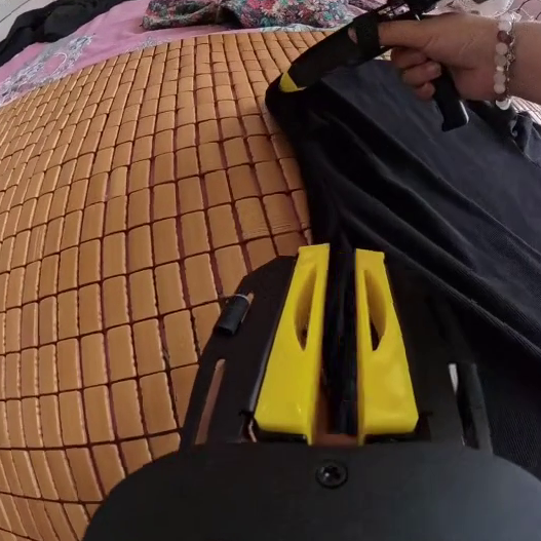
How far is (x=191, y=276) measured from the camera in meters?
0.233

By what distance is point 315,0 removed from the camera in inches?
17.37

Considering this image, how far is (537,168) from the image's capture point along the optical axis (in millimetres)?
274

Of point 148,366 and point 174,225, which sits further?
point 174,225

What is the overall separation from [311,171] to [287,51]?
313 millimetres

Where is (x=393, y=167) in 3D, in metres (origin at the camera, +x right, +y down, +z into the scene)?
(0.126, -0.108, 0.271)

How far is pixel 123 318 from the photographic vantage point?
0.222 metres

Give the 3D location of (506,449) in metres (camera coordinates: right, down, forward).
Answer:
(0.168, 0.146, 0.147)

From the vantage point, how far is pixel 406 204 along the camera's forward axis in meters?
0.242

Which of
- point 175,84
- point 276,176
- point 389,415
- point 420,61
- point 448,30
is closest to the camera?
point 389,415

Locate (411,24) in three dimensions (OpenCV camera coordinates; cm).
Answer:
(10.0, -19.8, 15.8)

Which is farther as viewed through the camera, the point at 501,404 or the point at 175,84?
the point at 175,84

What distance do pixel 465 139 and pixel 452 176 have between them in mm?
92

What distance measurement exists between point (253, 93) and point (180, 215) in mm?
204

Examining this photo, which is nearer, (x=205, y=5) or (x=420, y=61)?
(x=420, y=61)

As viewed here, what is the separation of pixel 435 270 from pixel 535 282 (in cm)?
12.5

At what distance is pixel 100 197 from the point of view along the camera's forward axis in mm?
275

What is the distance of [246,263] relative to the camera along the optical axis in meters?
0.235

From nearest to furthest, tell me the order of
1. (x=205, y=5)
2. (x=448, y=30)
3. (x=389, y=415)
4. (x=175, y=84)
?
(x=389, y=415)
(x=448, y=30)
(x=175, y=84)
(x=205, y=5)

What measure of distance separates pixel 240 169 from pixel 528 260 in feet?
1.021

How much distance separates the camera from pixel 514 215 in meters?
0.242

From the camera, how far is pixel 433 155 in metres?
0.283

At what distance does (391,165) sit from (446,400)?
0.893 feet
